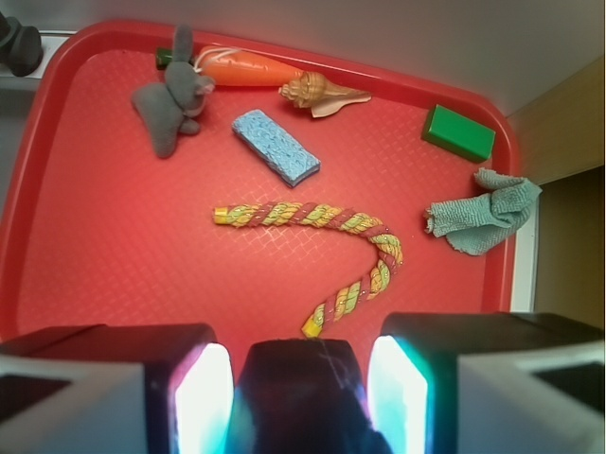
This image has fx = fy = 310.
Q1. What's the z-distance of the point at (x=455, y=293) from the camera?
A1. Approximately 266 mm.

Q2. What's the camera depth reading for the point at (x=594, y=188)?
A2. Approximately 229 mm.

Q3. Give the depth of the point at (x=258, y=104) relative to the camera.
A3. Approximately 271 mm.

